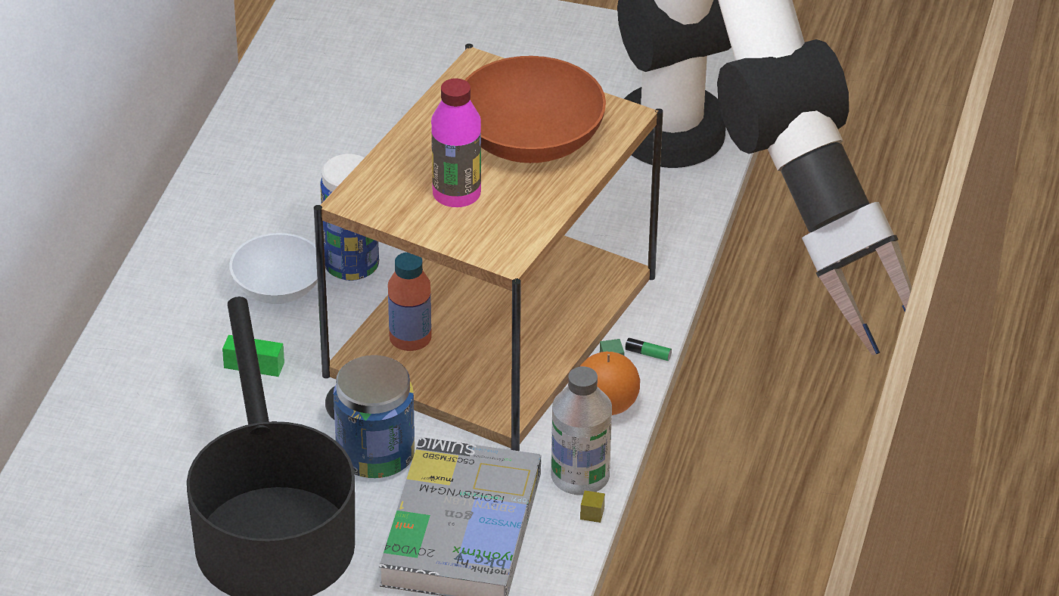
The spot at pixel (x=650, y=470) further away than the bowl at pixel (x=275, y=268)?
yes
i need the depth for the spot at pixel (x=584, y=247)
3.48 metres
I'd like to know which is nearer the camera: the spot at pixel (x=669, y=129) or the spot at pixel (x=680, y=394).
the spot at pixel (x=669, y=129)
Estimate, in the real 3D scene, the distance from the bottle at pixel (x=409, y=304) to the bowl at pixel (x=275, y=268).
0.23 metres
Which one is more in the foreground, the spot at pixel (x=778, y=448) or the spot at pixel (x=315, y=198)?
the spot at pixel (x=315, y=198)
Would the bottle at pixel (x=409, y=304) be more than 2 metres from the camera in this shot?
yes
